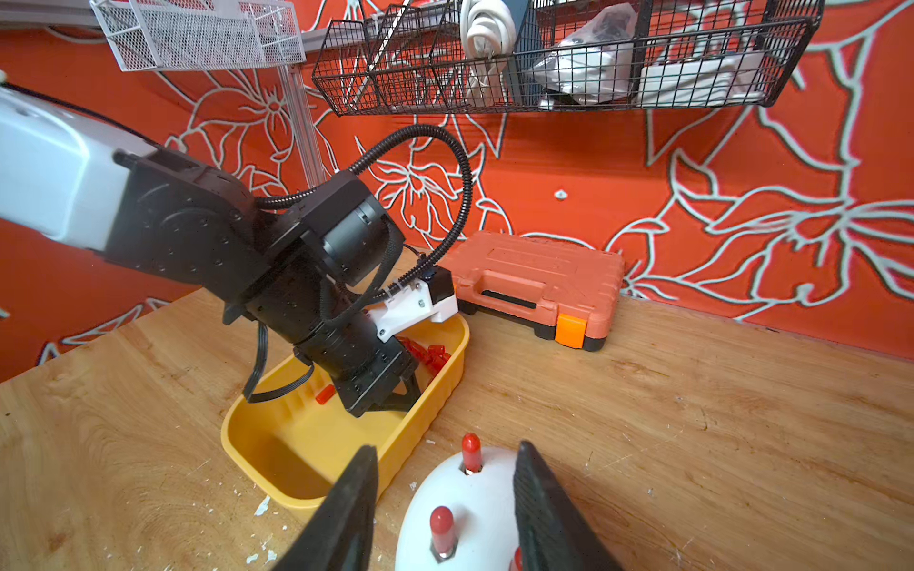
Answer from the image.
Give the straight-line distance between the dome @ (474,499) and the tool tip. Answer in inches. roughly 4.0 inches
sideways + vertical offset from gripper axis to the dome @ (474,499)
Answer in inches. right by 0.6 inches; down by 3.6 inches
